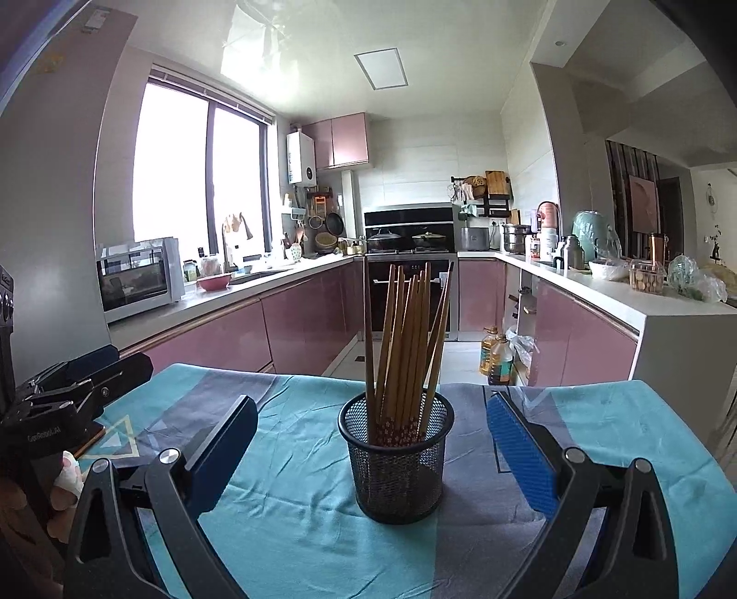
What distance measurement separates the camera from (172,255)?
81.2 centimetres

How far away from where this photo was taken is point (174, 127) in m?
1.109

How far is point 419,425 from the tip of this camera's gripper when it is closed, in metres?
0.105

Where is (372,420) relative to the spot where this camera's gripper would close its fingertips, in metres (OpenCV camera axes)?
(0.001, 0.047, 0.094)

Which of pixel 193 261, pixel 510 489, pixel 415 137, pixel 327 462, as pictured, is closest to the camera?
pixel 510 489

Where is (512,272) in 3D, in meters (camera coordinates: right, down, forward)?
(0.946, -0.309, 1.695)

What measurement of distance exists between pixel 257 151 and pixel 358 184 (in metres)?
1.100

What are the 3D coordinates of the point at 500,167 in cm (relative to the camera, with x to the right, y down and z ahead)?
(130.3, -151.4, 232.6)

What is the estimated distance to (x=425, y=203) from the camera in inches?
99.16

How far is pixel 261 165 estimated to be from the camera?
2.082 meters

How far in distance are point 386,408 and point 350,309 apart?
2.227 meters

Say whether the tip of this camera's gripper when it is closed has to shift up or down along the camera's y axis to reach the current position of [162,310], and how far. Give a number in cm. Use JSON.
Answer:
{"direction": "up", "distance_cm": 6.4}

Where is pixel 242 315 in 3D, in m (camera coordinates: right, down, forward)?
(-0.503, -0.013, 1.031)

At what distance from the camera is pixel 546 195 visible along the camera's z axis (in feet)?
4.951

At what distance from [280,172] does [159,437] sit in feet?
7.880

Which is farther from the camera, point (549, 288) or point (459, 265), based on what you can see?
point (459, 265)

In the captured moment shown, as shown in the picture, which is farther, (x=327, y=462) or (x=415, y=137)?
(x=415, y=137)

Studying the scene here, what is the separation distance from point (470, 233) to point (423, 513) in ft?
7.788

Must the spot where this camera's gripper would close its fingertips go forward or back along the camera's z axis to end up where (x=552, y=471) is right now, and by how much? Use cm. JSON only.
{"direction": "back", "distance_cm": 7.0}

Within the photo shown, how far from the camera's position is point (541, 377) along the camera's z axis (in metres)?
1.126

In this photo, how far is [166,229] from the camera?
4.060ft

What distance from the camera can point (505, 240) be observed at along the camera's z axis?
189.3cm

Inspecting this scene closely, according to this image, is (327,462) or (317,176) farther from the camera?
(317,176)

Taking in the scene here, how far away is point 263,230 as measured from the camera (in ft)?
7.323

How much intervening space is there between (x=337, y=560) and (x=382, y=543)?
0.038 metres

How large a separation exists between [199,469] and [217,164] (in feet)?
7.043

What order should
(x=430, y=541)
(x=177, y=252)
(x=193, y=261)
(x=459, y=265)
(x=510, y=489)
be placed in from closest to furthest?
1. (x=430, y=541)
2. (x=510, y=489)
3. (x=177, y=252)
4. (x=193, y=261)
5. (x=459, y=265)
